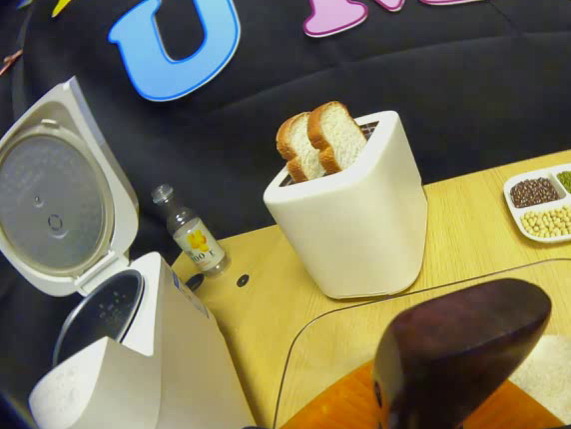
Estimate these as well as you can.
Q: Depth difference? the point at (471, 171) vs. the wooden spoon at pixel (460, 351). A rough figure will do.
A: ~19 inches
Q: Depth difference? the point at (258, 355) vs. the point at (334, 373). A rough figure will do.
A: ~3 inches
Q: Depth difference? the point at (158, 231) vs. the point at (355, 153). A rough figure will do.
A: ~18 inches
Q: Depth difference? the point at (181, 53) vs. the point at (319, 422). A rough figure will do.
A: ~18 inches
